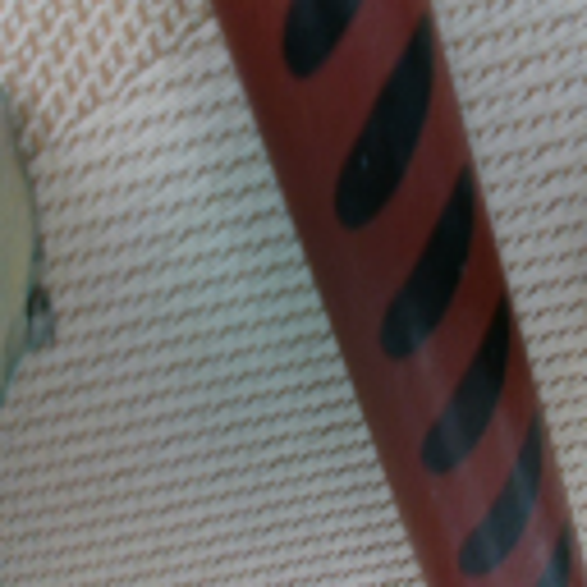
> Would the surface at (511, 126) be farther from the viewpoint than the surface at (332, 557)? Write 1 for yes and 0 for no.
0
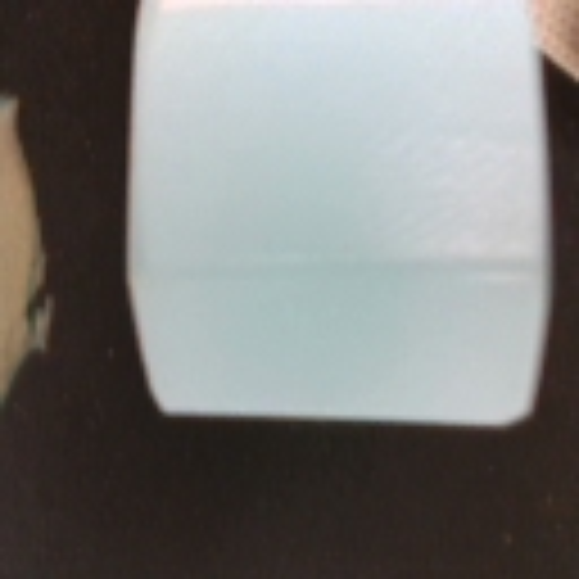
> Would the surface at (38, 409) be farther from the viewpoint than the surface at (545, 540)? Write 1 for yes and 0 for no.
0
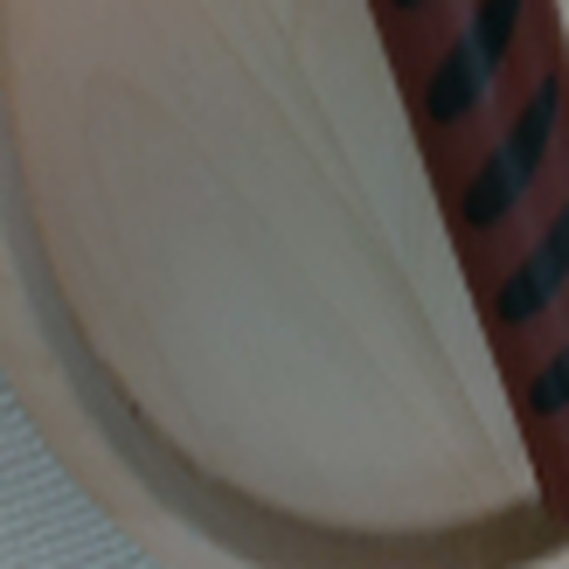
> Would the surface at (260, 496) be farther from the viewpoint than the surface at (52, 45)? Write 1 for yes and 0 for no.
1
